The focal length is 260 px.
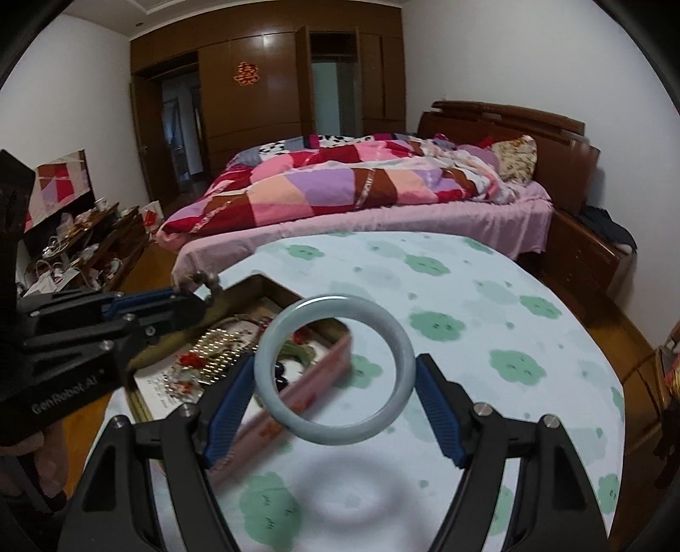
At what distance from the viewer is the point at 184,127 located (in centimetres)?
352.0

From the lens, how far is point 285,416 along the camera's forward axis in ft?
0.31

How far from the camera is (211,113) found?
93.10 inches

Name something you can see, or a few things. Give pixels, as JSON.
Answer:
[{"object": "pale jade bangle", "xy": [335, 370]}]

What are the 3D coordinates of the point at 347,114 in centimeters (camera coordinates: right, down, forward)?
(22.6, -248.0, 308.6)

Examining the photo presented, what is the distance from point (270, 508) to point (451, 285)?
328 millimetres

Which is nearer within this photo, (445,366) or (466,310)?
(445,366)

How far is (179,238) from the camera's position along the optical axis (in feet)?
2.76

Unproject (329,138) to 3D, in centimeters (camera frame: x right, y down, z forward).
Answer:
(-2.3, -128.8, 195.4)

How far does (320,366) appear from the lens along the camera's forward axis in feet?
0.65

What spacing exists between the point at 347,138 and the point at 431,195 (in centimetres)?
141.9

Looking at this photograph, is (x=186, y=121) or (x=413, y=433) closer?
(x=413, y=433)

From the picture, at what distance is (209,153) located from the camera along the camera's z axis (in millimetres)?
2677

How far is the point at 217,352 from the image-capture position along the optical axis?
0.24m

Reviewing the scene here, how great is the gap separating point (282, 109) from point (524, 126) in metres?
2.63

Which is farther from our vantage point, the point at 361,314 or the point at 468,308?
the point at 468,308

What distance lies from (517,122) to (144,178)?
12.809 ft

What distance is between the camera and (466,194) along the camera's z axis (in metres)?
1.05
